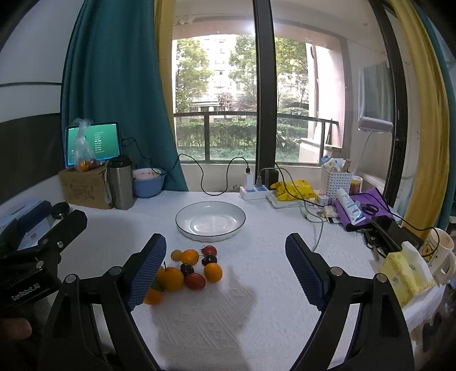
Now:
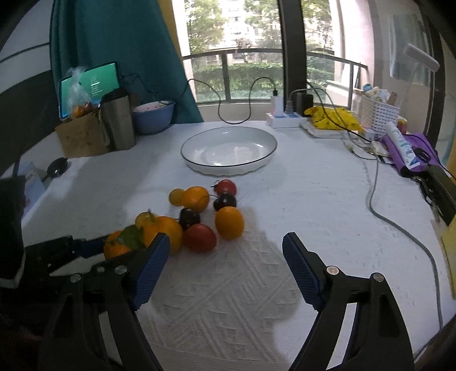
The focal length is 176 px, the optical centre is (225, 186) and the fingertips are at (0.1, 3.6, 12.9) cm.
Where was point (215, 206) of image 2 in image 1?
[203, 262]
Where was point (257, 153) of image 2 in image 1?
[231, 225]
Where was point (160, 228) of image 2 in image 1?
[170, 274]
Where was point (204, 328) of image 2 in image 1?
[201, 331]
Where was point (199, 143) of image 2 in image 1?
[188, 215]
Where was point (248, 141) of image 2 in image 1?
[224, 215]
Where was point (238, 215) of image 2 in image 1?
[218, 268]
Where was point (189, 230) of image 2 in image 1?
[188, 276]
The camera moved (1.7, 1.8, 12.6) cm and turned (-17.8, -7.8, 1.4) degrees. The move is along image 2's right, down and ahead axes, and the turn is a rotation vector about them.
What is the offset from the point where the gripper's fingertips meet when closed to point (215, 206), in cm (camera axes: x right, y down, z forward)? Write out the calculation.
Same point in image 1: (203, 262)
Lens distortion: too large to triangulate
Estimated depth ≈ 21.0 cm
Right of the camera = (x − centre x) × depth ÷ focal length = (215 − 225) × 21.0 ÷ 176 = -1.2 cm
Down from the camera = (y − centre y) × depth ÷ focal length = (206 − 186) × 21.0 ÷ 176 = 2.4 cm
From the fingertips = (right, down, depth) − fingertips = (-1.2, 2.4, 21.0) − (0.1, 3.6, 12.9) = (-1.3, -1.2, 8.1) cm
Would the fingertips close on that exact spot? no
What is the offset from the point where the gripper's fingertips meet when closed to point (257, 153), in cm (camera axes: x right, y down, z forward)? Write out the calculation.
Same point in image 1: (231, 225)
Lens distortion: too large to triangulate
Estimated depth ≈ 32.1 cm
Right of the camera ≈ 6.0 cm
Down from the camera ≈ -6.1 cm
From the fingertips = (right, down, depth) − fingertips = (6.0, -6.1, 32.1) − (0.1, 3.6, 12.9) = (5.9, -9.7, 19.2) cm
Would the fingertips close on that exact spot? no
